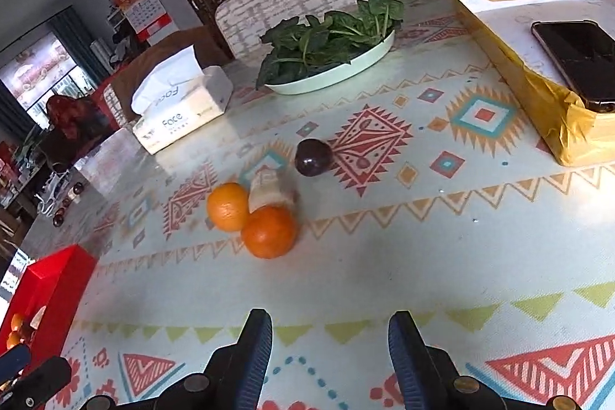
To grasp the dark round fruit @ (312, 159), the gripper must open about 27 mm.
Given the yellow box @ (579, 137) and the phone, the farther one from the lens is the phone.
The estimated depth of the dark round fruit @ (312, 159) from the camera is 232 mm.
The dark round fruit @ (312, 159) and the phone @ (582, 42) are 262 mm apart.
